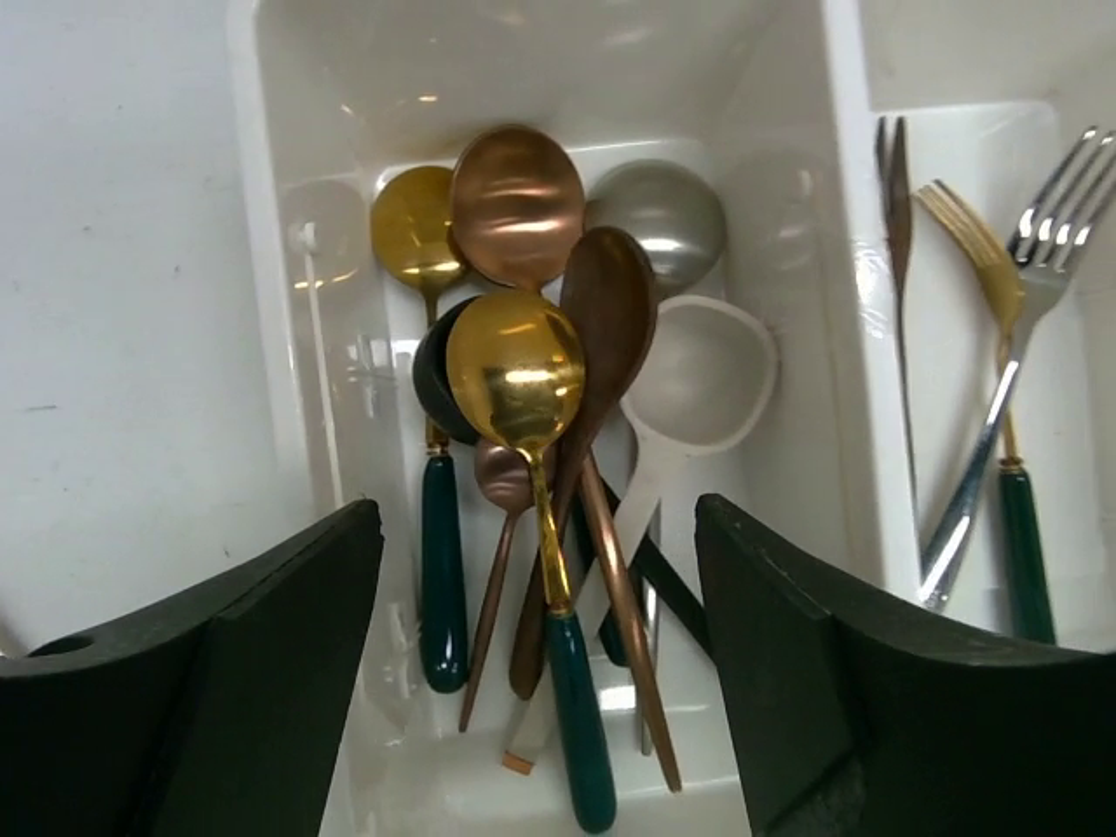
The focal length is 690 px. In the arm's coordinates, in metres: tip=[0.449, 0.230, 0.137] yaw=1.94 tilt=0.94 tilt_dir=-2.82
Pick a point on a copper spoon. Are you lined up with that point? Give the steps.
Copper spoon: pixel (497, 466)
Going straight down, the gripper lands at: (534, 499)
Gap right in the picture ≈ -0.011 m
Gap up in the picture ≈ 0.010 m
Picture right, in the arm's axes = (cos(yaw), sin(yaw)) = (cos(1.94), sin(1.94)) = (-0.361, 0.933)
Picture up, in the arm's axes = (-sin(yaw), cos(yaw)) = (-0.933, -0.361)
Move = gap right · picture right + gap up · picture up = -0.011 · (-0.361, 0.933) + 0.010 · (-0.933, -0.361) = (-0.005, -0.014) m
Target = tip + move = (0.449, 0.230) + (-0.005, -0.014) = (0.444, 0.216) m
Length of the move = √((-0.005)² + (-0.014)²) = 0.015 m
Lined up (within 0.02 m)? 0.015 < 0.02, so yes
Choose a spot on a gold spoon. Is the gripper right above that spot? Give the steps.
Gold spoon: pixel (513, 353)
Going straight down, the gripper lands at: (534, 499)
Gap right in the picture ≈ -0.006 m
Gap up in the picture ≈ 0.043 m
Picture right, in the arm's axes = (cos(yaw), sin(yaw)) = (cos(1.94), sin(1.94)) = (-0.361, 0.933)
Picture up, in the arm's axes = (-sin(yaw), cos(yaw)) = (-0.933, -0.361)
Move = gap right · picture right + gap up · picture up = -0.006 · (-0.361, 0.933) + 0.043 · (-0.933, -0.361) = (-0.038, -0.021) m
Target = tip + move = (0.449, 0.230) + (-0.038, -0.021) = (0.411, 0.209) m
Length of the move = √((-0.038)² + (-0.021)²) = 0.043 m
Lined up (within 0.02 m)? 0.043 ≥ 0.02, so no
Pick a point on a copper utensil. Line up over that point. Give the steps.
Copper utensil: pixel (517, 201)
Going straight down, the gripper lands at: (534, 499)
Gap right in the picture ≈ -0.005 m
Gap up in the picture ≈ 0.093 m
Picture right, in the arm's axes = (cos(yaw), sin(yaw)) = (cos(1.94), sin(1.94)) = (-0.361, 0.933)
Picture up, in the arm's axes = (-sin(yaw), cos(yaw)) = (-0.933, -0.361)
Move = gap right · picture right + gap up · picture up = -0.005 · (-0.361, 0.933) + 0.093 · (-0.933, -0.361) = (-0.085, -0.038) m
Target = tip + move = (0.449, 0.230) + (-0.085, -0.038) = (0.364, 0.192) m
Length of the move = √((-0.085)² + (-0.038)²) = 0.093 m
Lined up to begin with (within 0.02 m)? 0.093 ≥ 0.02, so no
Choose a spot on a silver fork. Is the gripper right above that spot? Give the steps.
Silver fork: pixel (1048, 243)
Going straight down, the gripper lands at: (534, 499)
Gap right in the picture ≈ 0.195 m
Gap up in the picture ≈ 0.091 m
Picture right, in the arm's axes = (cos(yaw), sin(yaw)) = (cos(1.94), sin(1.94)) = (-0.361, 0.933)
Picture up, in the arm's axes = (-sin(yaw), cos(yaw)) = (-0.933, -0.361)
Move = gap right · picture right + gap up · picture up = 0.195 · (-0.361, 0.933) + 0.091 · (-0.933, -0.361) = (-0.155, 0.149) m
Target = tip + move = (0.449, 0.230) + (-0.155, 0.149) = (0.294, 0.379) m
Length of the move = √((-0.155)² + 0.149²) = 0.215 m
Lined up (within 0.02 m)? 0.215 ≥ 0.02, so no
